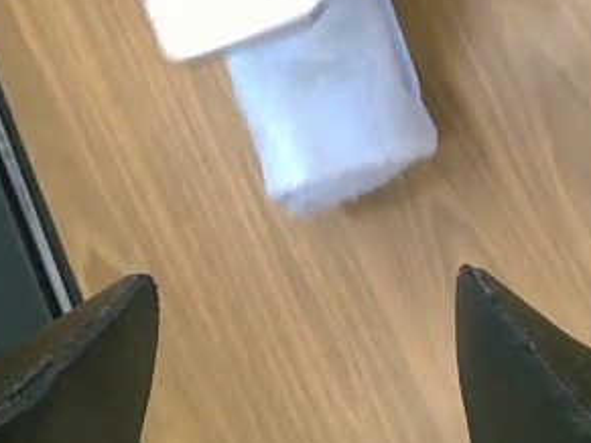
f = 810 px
what depth is the point at (21, 7) at
Measure in millimeters. A rough figure will do. Don't use digits.
Four hundred twenty-six millimetres.

what depth is the point at (66, 167) at
Measure in millimeters. A rough figure will do. Don't use digits.
Four hundred eighteen millimetres.

what depth is the point at (468, 346) at
Measure in millimeters. A rough figure will do. Don't use digits.
One hundred thirty-three millimetres.

what depth is the point at (466, 167) at
Measure in millimeters. A rough figure will do. Don't use digits.
Three hundred forty-three millimetres.

what depth is the point at (435, 240) at
Measure in millimeters. A rough figure will do. Don't use digits.
Three hundred forty-nine millimetres.

